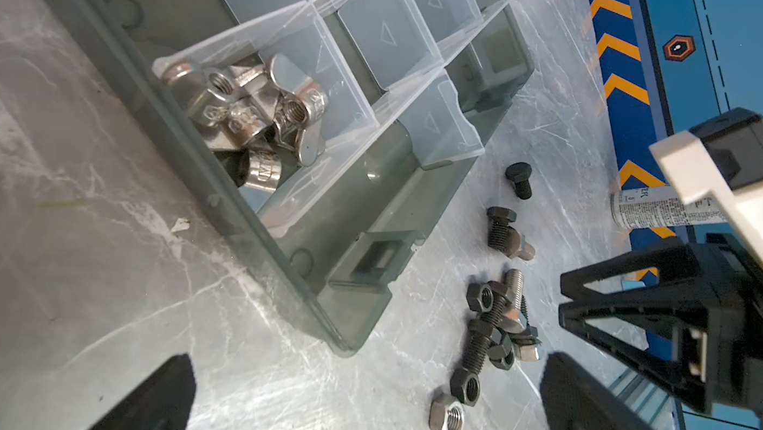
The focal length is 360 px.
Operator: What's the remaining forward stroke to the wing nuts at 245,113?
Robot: 101 mm.
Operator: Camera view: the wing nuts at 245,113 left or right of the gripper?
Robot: Left.
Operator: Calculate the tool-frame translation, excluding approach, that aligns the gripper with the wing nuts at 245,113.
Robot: Left 56 mm, up 33 mm.
